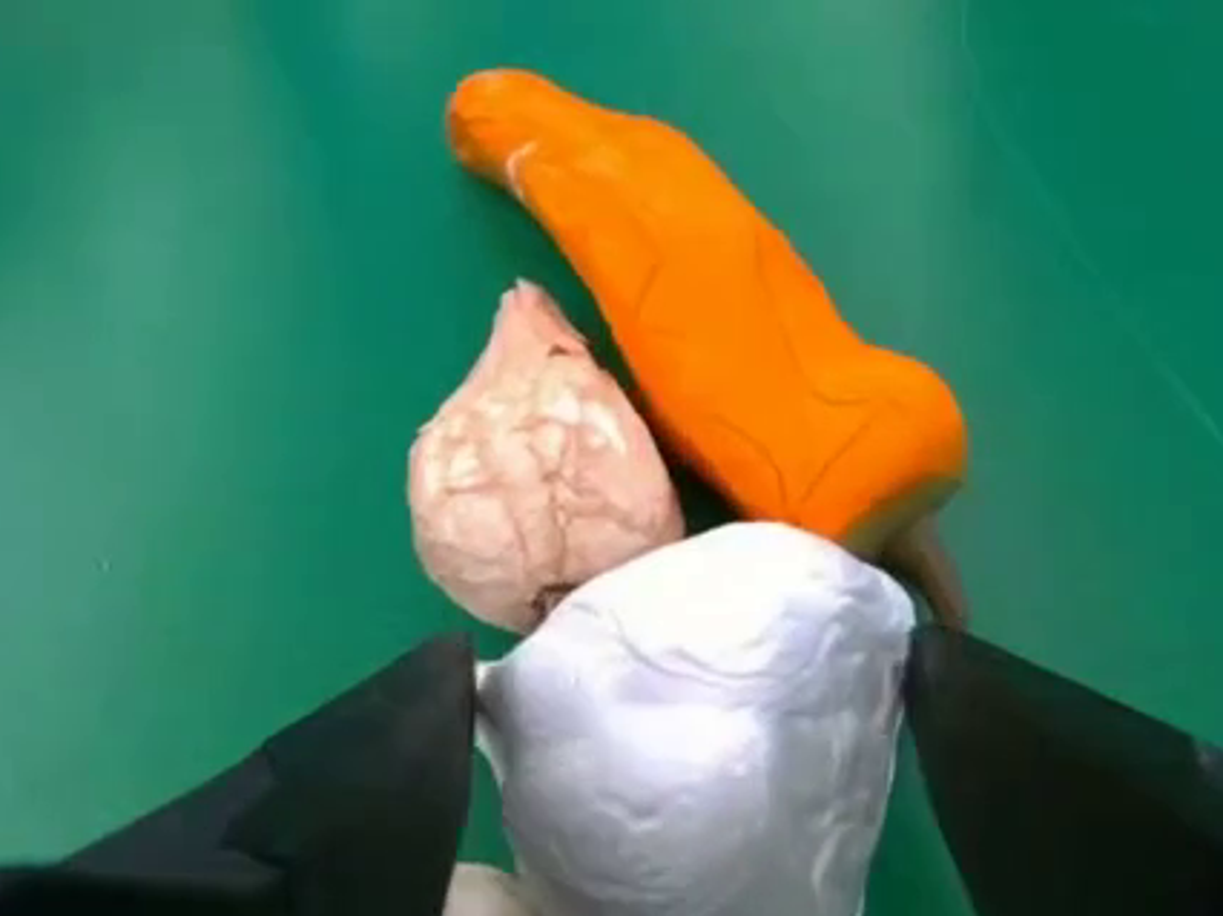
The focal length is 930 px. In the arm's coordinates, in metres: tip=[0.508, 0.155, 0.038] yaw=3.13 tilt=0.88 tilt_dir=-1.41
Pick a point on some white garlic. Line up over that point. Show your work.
White garlic: pixel (696, 733)
Spot straight below the gripper: (679, 678)
Offset right in the picture ≈ 0.003 m
Offset up in the picture ≈ -0.011 m
Picture right, in the arm's axes = (cos(yaw), sin(yaw)) = (cos(3.13), sin(3.13)) = (-1.000, 0.012)
Picture up, in the arm's axes = (-sin(yaw), cos(yaw)) = (-0.012, -1.000)
Move = offset right × picture right + offset up × picture up = 0.003 × (-1.000, 0.012) + (-0.011) × (-0.012, -1.000) = (-0.003, 0.011) m
New position = tip + move = (0.508, 0.155) + (-0.003, 0.011) = (0.505, 0.166) m
Length of the move = √((-0.003)² + 0.011²) = 0.011 m
Lined up already (within 0.02 m)? 0.011 < 0.02, so yes
